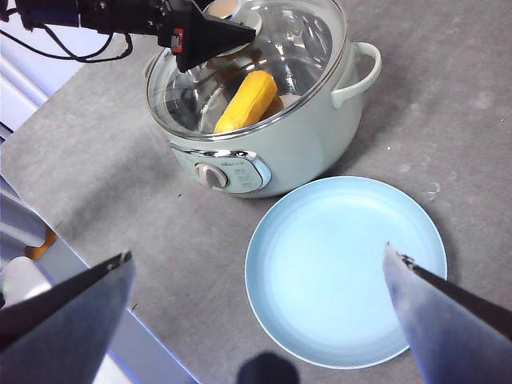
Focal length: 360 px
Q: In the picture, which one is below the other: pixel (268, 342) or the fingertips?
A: pixel (268, 342)
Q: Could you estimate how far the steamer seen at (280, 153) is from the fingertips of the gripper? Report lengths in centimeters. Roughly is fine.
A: 25 centimeters
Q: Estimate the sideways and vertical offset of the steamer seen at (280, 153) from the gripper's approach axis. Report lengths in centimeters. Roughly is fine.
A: right: 2 centimeters, down: 3 centimeters
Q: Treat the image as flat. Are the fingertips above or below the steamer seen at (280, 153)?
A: below
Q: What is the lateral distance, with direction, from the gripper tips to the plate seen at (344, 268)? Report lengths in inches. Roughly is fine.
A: right: 3 inches
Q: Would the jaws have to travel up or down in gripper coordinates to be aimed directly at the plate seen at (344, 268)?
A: down
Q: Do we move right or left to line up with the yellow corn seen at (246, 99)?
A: left
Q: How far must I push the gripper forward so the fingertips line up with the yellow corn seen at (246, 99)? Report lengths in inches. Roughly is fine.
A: 13 inches
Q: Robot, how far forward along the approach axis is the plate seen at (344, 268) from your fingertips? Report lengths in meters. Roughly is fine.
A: 0.21 meters
